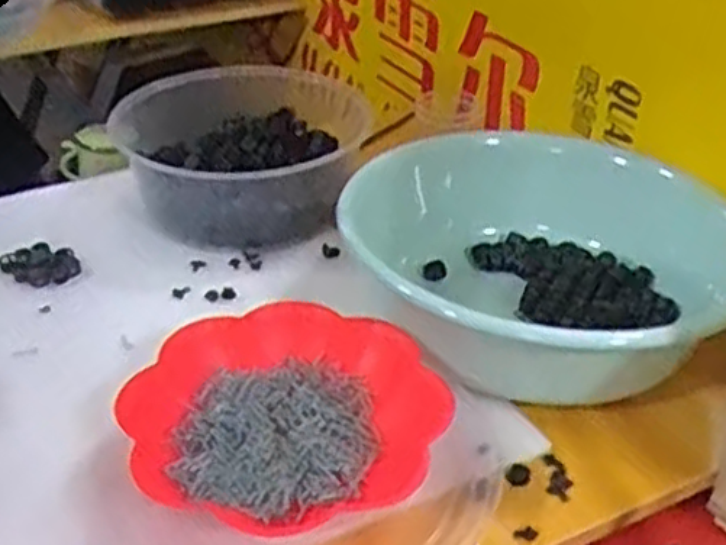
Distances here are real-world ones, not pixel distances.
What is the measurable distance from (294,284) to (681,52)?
369mm

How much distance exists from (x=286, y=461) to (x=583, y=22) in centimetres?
48.6

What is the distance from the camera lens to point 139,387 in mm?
594

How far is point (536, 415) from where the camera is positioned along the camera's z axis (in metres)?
0.659

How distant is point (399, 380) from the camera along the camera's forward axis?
60.6cm

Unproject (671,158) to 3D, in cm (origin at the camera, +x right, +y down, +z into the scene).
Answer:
(26.3, -9.7, 80.6)

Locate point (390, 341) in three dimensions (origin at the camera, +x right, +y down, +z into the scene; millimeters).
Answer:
(18, 46, 619)

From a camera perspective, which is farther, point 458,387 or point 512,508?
point 458,387

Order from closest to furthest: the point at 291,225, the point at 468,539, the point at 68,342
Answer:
the point at 468,539
the point at 68,342
the point at 291,225

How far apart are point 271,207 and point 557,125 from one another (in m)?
0.295

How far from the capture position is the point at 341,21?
1193mm

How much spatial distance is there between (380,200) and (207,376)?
0.181 meters

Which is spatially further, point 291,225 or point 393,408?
point 291,225

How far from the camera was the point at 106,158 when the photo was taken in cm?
116.9

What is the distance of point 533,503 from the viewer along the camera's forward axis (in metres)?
0.586

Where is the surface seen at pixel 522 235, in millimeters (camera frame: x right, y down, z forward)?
(135, -31, 799)

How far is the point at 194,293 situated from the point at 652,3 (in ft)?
1.442

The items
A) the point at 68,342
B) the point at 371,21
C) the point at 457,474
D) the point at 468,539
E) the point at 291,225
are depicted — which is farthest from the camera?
the point at 371,21

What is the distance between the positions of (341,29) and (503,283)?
560 millimetres

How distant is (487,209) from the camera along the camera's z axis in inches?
30.25

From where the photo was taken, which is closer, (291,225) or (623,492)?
(623,492)

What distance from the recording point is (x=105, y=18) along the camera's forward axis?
47.54 inches

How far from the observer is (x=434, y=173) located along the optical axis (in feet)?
2.332
